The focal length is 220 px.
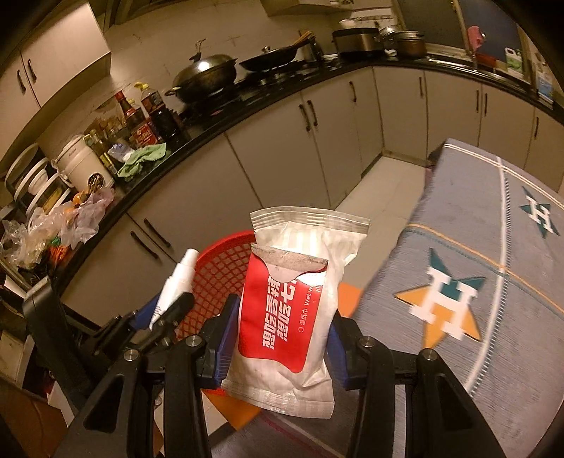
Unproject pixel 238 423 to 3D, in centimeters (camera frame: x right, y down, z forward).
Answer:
(-6.7, 30.3, 26.5)

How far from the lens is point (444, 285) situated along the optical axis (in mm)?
161

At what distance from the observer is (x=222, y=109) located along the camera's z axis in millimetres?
685

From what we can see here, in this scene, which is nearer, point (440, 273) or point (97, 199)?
point (440, 273)

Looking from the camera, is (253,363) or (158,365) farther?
(253,363)

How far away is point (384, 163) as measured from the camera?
1.39 m

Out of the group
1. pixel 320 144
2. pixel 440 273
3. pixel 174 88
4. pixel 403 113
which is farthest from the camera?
pixel 403 113

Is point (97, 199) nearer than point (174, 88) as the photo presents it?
Yes

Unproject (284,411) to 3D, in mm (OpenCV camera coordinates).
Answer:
(4, 95, 96)

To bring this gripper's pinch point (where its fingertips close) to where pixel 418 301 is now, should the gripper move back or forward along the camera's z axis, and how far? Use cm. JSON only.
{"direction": "forward", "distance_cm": 3.4}

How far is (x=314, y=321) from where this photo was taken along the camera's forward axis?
9.5 centimetres

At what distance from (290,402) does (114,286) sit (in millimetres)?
698

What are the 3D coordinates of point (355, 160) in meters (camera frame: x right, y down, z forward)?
(0.481, -0.513, 1.206)

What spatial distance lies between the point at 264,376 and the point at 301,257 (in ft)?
0.23

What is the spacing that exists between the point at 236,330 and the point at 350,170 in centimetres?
129.5

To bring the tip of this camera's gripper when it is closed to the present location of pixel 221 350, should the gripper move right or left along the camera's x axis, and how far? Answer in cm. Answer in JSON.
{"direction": "left", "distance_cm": 2.3}

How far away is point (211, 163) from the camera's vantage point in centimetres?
63.0

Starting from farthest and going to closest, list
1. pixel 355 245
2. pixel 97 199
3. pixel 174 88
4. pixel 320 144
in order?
pixel 320 144
pixel 174 88
pixel 97 199
pixel 355 245

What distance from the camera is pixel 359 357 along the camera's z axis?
0.07 m

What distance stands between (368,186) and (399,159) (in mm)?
431

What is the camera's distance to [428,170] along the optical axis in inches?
17.31

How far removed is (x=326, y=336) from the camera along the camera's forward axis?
95mm

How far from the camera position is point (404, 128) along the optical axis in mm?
1134

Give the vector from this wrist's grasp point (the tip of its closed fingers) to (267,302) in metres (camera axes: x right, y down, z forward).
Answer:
(-0.006, -0.007, -0.026)

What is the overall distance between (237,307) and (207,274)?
0.694 feet

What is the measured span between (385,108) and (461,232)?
1.40 metres

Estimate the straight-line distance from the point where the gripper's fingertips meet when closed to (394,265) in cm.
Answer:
13.3
